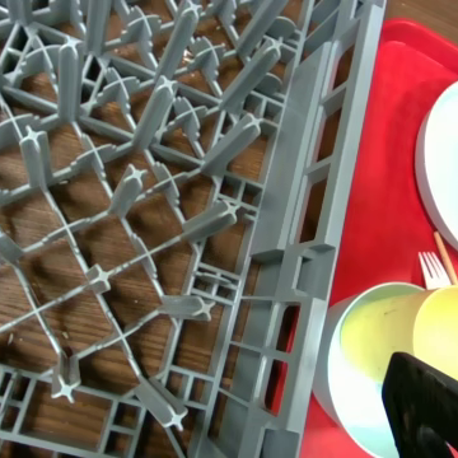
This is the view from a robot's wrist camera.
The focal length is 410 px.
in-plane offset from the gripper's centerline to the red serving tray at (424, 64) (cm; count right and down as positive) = 23, -4
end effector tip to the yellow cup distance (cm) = 22
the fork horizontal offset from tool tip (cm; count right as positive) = 21
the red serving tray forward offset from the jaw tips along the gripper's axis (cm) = 35
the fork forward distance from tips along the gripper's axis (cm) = 23
